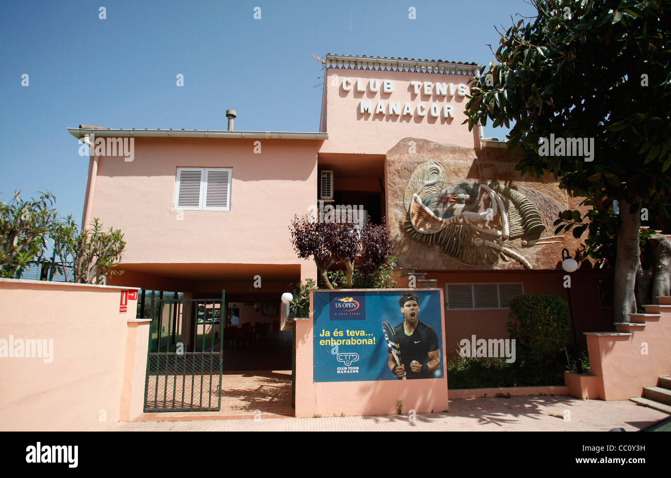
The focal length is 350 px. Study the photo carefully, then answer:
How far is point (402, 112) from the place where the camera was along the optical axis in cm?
1026

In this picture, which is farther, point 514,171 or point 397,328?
point 514,171

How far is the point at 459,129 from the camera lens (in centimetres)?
1028

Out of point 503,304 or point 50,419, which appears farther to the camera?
point 503,304

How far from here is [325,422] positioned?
6.02m

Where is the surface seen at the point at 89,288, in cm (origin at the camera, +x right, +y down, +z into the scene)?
(-367, 74, 523)

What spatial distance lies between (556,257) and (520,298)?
2194mm

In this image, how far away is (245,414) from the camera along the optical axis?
6.40 m

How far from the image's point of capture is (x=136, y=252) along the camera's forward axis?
8898mm

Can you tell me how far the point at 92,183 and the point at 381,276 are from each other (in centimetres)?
777

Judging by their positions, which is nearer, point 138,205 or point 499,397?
point 499,397

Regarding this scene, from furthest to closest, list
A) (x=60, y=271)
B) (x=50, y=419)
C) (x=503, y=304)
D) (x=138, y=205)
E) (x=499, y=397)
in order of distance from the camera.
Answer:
(x=503, y=304)
(x=138, y=205)
(x=499, y=397)
(x=60, y=271)
(x=50, y=419)

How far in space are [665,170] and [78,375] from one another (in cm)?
1019

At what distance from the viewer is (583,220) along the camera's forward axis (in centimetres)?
1039

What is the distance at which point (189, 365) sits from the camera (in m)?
11.5

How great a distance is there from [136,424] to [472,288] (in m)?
9.24

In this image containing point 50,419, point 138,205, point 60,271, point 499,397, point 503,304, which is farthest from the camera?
point 503,304

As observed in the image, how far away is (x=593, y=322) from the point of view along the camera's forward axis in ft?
36.5

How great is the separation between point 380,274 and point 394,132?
4625 mm

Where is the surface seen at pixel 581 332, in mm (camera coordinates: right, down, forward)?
(7752, 2937, 11031)

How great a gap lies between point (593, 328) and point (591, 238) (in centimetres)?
357

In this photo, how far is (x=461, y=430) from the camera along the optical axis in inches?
222

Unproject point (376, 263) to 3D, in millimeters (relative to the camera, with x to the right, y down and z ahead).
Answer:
(829, 485, 7066)
